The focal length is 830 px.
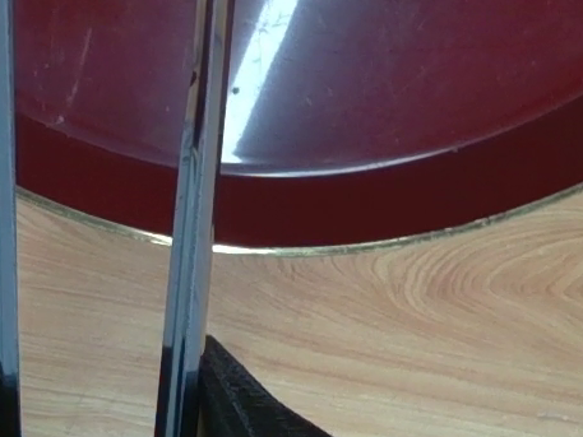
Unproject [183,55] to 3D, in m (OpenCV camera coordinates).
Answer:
(-0.029, -0.042, 0.215)

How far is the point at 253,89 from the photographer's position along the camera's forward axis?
8.90 inches

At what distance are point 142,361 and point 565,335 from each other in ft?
0.475

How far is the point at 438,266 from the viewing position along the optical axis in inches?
10.93

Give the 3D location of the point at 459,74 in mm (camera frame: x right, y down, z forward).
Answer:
(43, -38, 239)

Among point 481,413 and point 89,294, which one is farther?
point 481,413

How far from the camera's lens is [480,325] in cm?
29.6

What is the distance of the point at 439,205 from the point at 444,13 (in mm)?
50

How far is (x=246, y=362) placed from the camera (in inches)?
10.99

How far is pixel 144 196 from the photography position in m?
0.217

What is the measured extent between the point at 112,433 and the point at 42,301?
6.3cm

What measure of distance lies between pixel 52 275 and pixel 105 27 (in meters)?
0.079

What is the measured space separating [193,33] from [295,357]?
0.120 m

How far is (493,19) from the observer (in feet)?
0.767

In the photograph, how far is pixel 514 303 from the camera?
0.295 m

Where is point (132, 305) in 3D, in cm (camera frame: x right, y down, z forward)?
(-5.0, 2.7, 25.5)

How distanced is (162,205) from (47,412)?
0.325ft

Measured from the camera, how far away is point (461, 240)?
0.900 feet

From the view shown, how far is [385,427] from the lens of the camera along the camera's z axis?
31.2 centimetres
